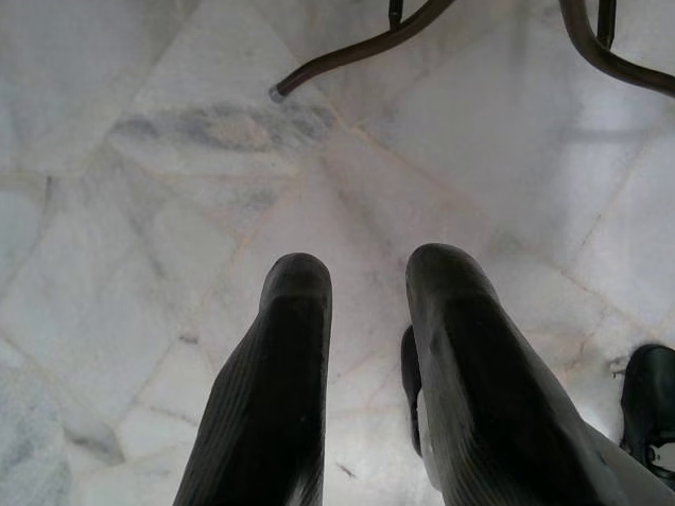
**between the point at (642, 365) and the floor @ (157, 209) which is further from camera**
The farther one is the floor @ (157, 209).

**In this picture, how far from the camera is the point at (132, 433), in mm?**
Estimated at 719 mm.

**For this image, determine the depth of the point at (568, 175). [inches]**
Estimated at 25 in.

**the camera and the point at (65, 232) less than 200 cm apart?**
yes

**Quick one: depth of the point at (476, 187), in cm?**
Looks like 65 cm.

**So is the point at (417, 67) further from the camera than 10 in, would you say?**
yes

